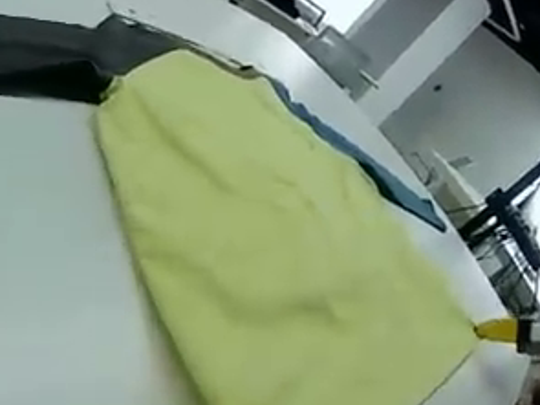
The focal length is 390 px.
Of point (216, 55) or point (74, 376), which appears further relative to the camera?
point (216, 55)

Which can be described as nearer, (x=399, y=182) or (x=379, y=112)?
(x=399, y=182)

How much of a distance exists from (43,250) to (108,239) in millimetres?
33

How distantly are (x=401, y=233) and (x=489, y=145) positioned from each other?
4.692 metres

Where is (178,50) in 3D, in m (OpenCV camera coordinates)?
(-0.093, -0.167, 0.387)

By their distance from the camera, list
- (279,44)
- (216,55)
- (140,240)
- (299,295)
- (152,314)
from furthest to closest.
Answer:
(279,44) > (216,55) > (299,295) > (140,240) > (152,314)

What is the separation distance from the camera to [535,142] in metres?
3.909

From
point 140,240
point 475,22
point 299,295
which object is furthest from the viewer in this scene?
point 475,22

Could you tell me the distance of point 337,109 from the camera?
2.491 feet

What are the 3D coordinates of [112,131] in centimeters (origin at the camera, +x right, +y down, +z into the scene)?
(-9.4, -4.7, 22.0)

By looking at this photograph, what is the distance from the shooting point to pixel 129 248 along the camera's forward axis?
0.167m

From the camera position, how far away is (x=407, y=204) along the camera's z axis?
577 mm

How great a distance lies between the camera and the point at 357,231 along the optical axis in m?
0.346

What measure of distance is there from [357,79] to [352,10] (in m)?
2.768

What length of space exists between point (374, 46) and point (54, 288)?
15.116 ft

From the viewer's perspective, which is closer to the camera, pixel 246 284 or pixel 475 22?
pixel 246 284

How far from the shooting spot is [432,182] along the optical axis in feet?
8.888

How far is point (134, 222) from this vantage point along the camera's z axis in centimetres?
17.9

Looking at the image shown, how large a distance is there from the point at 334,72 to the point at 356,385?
297.0 cm

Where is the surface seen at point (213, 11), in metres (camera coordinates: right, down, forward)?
(-0.108, -0.414, 0.755)

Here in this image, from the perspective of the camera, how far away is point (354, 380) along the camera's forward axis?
199 millimetres

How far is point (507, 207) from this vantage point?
90.3 cm

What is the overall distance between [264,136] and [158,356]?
0.871ft
